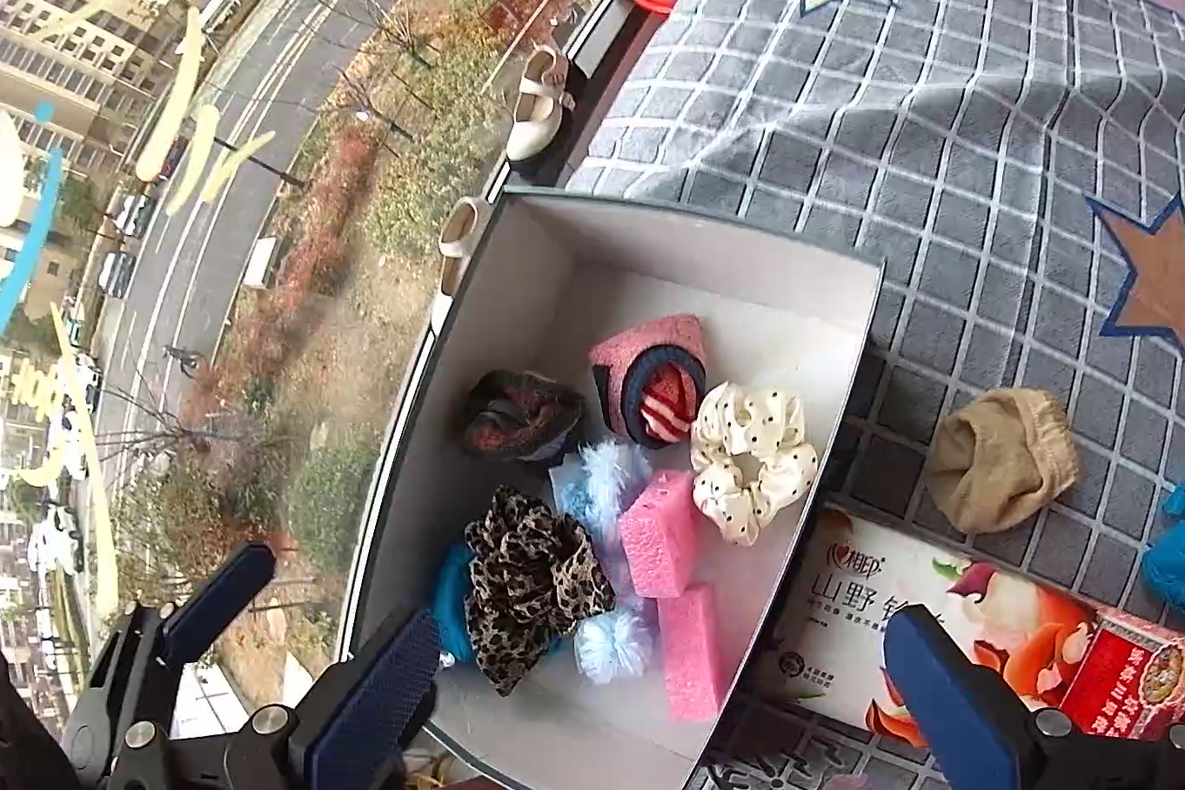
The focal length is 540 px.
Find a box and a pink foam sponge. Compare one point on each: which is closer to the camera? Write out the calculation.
Box: pixel (564, 271), depth ≈ 33.8 cm
Pink foam sponge: pixel (660, 526), depth ≈ 24.9 cm
Depths: 24.9 < 33.8
Closer: pink foam sponge
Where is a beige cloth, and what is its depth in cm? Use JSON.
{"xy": [1003, 451], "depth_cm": 21.7}
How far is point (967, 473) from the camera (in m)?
0.233
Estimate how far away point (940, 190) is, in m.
0.276
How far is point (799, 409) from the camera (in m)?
0.260
